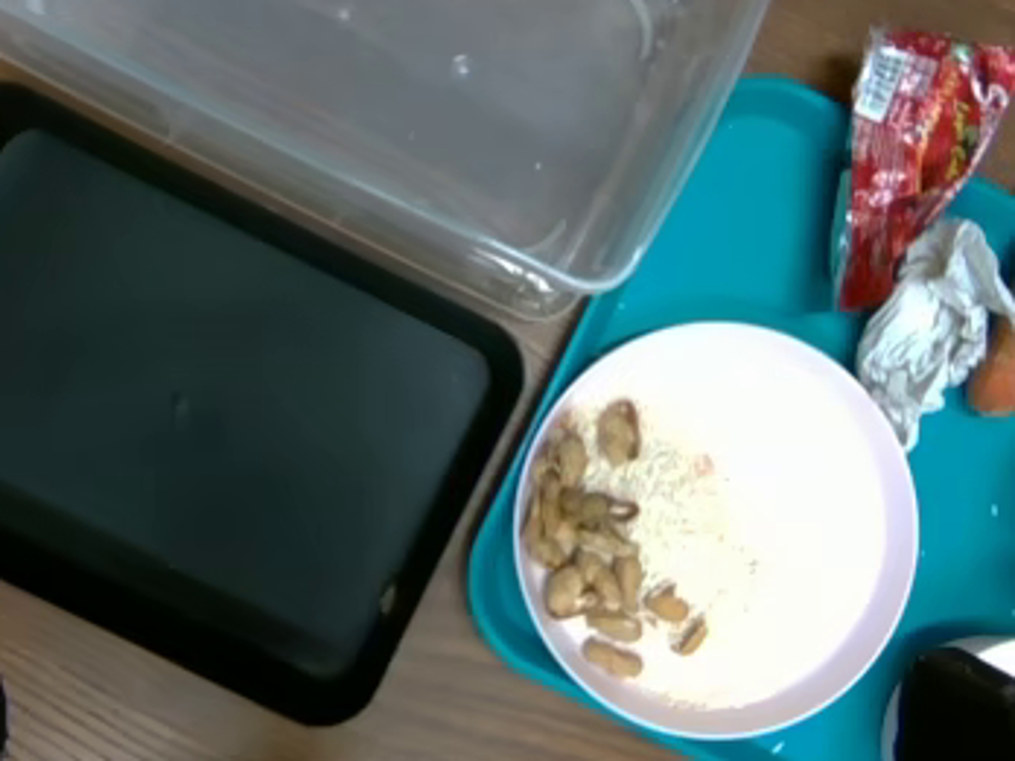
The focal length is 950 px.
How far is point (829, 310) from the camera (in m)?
0.455
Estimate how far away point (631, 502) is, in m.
0.423
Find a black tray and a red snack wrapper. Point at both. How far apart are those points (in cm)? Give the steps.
Black tray: at (135, 392), depth ≈ 42.9 cm
Red snack wrapper: at (937, 83), depth ≈ 42.6 cm
Difference across the image ≈ 38.9 cm
Depth difference = 42.9 - 42.6 = 0.3 cm
Straight-line distance = sqrt(difference across the image^2 + depth difference^2) = sqrt(38.9^2 + 0.3^2) = 38.9 cm
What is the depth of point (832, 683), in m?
0.430
